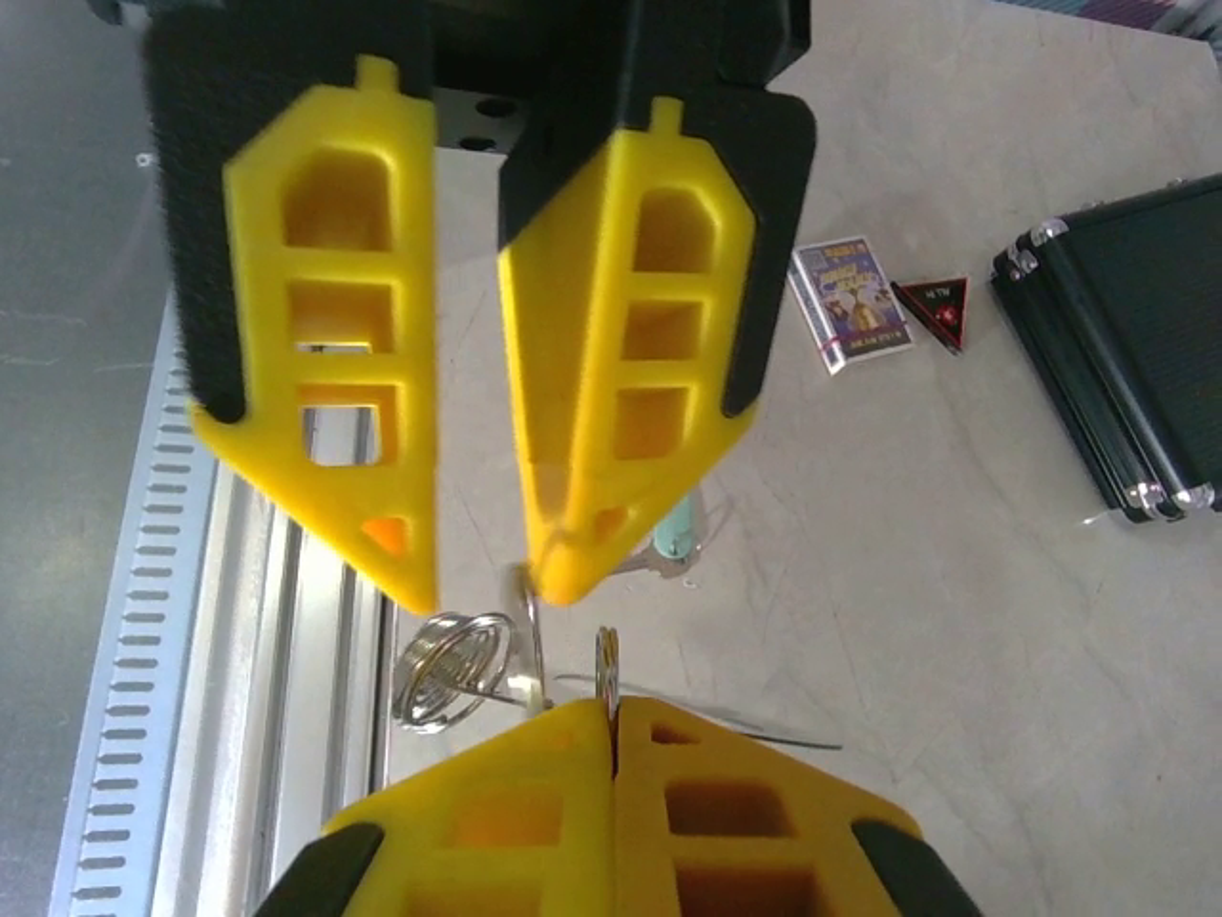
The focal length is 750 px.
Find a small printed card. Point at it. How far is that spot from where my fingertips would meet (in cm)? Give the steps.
Where the fingertips would meet: at (614, 744), depth ≈ 9.3 cm
Small printed card: at (837, 277), depth ≈ 49.9 cm
Ahead = object depth - fingertip depth = 49.9 - 9.3 = 40.6 cm
Right of the fingertips ≈ 15.5 cm
Down from the fingertips ≈ -15.7 cm
Distance = √(ahead² + right² + down²) = √(40.6² + 15.5² + (-15.7)²) = 46.2 cm
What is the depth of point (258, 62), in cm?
7.1
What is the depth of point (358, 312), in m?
0.086
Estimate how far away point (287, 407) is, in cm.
8.2
